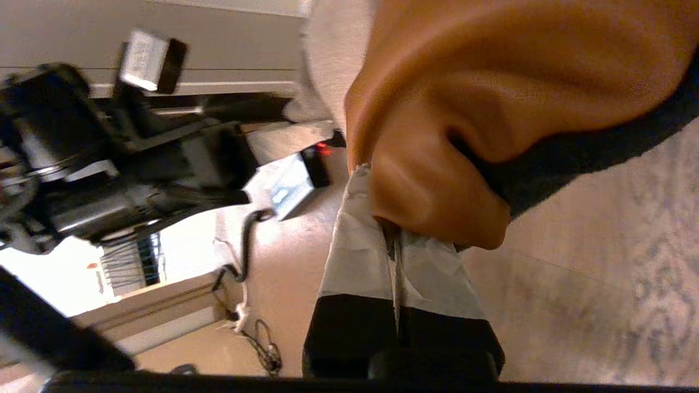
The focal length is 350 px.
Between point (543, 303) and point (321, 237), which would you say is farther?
point (321, 237)

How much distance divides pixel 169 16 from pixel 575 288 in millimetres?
618

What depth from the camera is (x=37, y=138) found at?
22.6 cm

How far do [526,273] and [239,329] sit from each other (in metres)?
1.172

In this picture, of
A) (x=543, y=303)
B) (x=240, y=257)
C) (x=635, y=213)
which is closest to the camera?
(x=635, y=213)

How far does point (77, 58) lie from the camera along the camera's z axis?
1.404 feet

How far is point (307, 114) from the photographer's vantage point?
0.851 ft

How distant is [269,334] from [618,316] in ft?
3.459

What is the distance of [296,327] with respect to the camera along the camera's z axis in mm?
1020

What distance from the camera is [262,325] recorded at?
1224 millimetres

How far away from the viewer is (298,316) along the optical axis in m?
1.002

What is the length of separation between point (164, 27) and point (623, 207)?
1.943 ft

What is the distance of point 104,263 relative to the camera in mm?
2085

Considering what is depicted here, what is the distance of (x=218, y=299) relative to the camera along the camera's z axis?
1405 mm

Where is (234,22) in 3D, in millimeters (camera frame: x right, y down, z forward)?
(-173, -262, 522)

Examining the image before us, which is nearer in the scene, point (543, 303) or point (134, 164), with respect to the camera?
point (134, 164)

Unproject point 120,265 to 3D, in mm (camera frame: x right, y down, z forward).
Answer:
(-1406, 417, 2130)

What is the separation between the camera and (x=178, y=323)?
4.306 ft

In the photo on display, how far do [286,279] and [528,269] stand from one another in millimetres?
720

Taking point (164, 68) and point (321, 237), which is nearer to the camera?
point (164, 68)

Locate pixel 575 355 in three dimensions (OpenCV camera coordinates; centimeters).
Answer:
(26.9, 18.9, 41.4)

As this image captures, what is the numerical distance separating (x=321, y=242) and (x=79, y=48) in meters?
0.559

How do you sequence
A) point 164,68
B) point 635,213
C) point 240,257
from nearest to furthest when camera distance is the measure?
1. point 164,68
2. point 635,213
3. point 240,257
